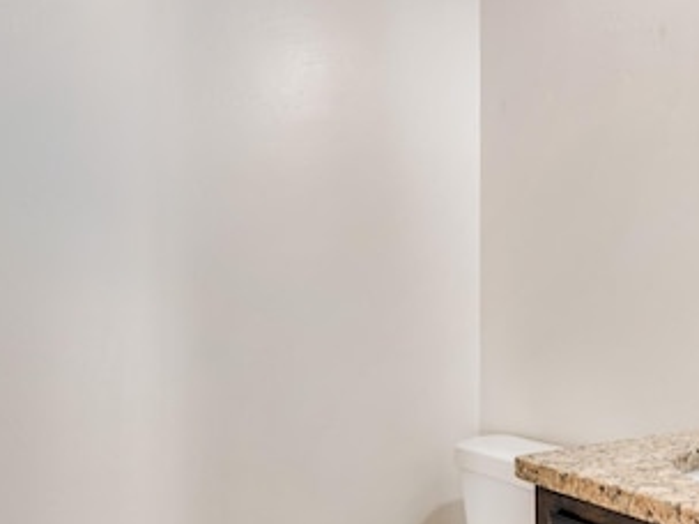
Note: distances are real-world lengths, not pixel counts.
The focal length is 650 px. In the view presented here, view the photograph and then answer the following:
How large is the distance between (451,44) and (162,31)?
2.65ft

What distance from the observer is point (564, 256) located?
1600 mm

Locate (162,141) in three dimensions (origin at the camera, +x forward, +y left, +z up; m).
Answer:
(1.54, 0.41, 0.26)

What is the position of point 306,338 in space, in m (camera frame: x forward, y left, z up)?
(1.65, 0.10, -0.20)

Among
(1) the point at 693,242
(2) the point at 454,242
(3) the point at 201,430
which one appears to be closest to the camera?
(1) the point at 693,242

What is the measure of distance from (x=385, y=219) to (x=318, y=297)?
0.29 metres

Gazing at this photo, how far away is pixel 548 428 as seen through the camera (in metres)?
1.61

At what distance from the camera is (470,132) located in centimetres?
193

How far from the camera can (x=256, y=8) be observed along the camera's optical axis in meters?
1.66

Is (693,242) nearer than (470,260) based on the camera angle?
Yes

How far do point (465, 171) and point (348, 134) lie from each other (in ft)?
1.26

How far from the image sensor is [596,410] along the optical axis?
1.48m

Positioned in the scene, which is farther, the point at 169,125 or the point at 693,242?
the point at 169,125

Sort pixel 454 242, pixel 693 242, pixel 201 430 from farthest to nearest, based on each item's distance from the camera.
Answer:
pixel 454 242, pixel 201 430, pixel 693 242

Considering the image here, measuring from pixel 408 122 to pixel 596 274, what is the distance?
0.68 metres

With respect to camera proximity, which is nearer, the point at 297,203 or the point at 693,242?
the point at 693,242

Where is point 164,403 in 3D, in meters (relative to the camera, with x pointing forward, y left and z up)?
(1.49, 0.41, -0.32)

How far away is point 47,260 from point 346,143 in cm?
76

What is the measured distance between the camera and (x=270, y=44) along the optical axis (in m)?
1.67

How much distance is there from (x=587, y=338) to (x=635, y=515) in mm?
865

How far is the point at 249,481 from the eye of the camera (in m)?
1.56

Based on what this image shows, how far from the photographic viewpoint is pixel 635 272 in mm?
1405

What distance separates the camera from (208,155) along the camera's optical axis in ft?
5.18
